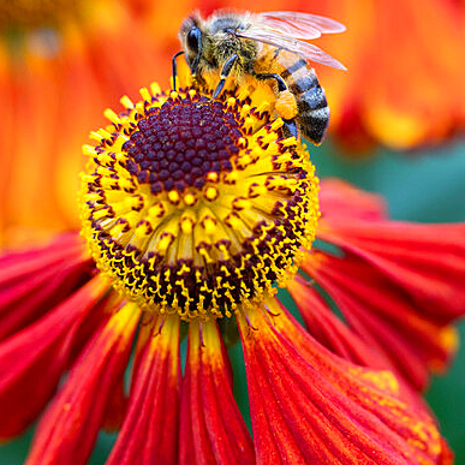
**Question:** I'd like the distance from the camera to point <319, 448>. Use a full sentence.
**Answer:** Point <319, 448> appears at a camera distance of 13.8 cm.

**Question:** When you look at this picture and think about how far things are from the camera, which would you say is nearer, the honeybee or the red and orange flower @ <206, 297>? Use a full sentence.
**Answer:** In this photo, of the honeybee and the red and orange flower @ <206, 297>, the one closer to the camera is the red and orange flower.

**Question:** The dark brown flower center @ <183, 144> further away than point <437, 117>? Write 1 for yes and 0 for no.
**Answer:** 0

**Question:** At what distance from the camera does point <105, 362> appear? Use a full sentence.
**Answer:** Point <105, 362> lies at roughly 14.5 cm from the camera.

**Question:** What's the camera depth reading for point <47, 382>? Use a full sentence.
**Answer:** Point <47, 382> appears at a camera distance of 14.9 cm.

